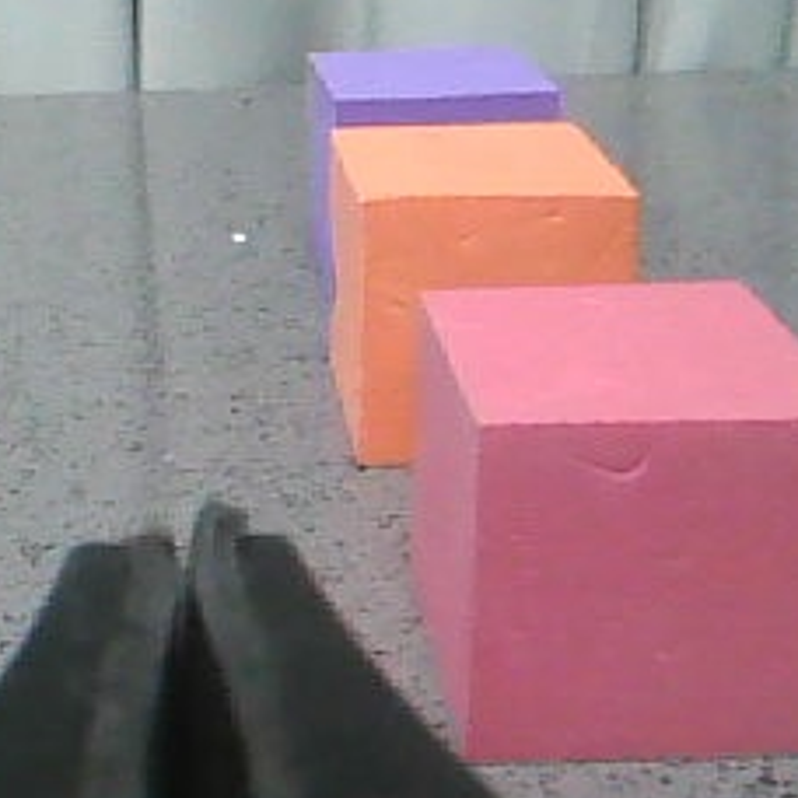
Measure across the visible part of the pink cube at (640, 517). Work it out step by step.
Real span: about 8.0 cm
Endpoints: (636, 286), (645, 758)
Span in the image = sqrt((645 - 636)^2 + (758 - 286)^2) = 472 px
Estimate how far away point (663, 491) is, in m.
0.260
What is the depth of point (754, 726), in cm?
27.4
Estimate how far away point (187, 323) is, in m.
0.465
